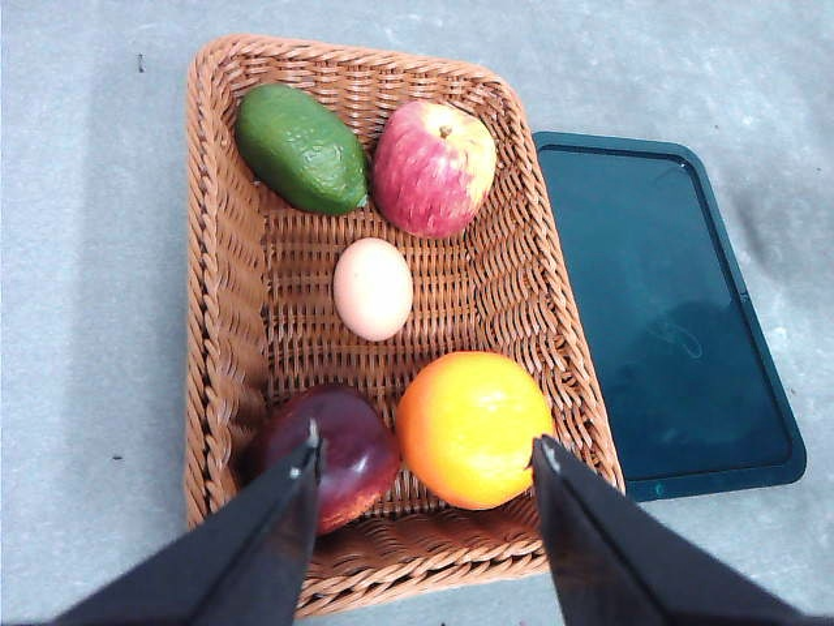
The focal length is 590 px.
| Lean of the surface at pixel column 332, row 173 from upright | 42° |
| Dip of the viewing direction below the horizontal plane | 62° |
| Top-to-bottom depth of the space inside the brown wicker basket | 6 centimetres |
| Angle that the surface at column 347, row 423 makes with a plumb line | 83° |
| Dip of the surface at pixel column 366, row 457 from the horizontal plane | 20° |
